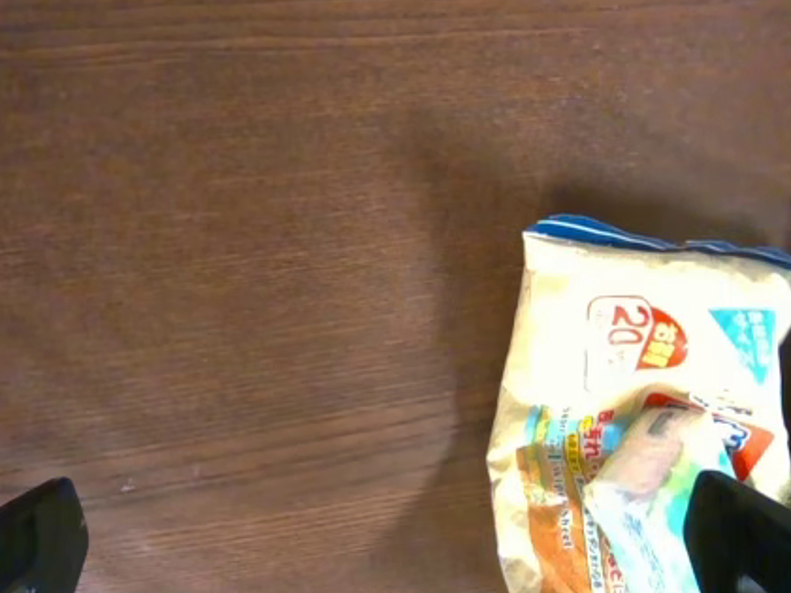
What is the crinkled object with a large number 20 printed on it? It is a plastic package with printed labels.
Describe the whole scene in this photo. A crinkled, printed plastic package lies on a wooden surface, towards the right side of the view. Dark rounded gripper tips show at the lower left and lower right edges, and much of the surface is bare.
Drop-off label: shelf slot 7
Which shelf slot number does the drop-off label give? The drop-off label gives shelf slot 7.
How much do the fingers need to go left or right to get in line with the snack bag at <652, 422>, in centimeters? 9.3cm right.
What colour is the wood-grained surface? The wood-grained surface is dark brown.
